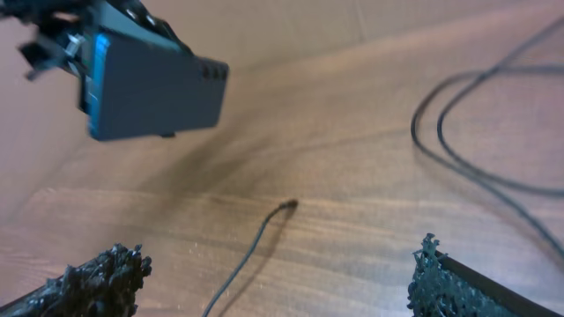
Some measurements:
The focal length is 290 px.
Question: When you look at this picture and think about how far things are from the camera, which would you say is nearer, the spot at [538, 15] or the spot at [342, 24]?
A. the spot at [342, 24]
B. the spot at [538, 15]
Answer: B

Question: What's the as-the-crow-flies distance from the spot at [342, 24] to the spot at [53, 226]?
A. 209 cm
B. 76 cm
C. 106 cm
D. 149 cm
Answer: B

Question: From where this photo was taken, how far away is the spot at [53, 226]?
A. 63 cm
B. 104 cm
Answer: A

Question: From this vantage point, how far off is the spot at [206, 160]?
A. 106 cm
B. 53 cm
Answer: B

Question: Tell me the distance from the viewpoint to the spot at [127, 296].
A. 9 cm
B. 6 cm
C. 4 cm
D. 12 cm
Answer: A

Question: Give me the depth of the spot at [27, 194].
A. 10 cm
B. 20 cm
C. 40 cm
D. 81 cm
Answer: D

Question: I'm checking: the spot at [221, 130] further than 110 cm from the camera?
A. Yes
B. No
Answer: B

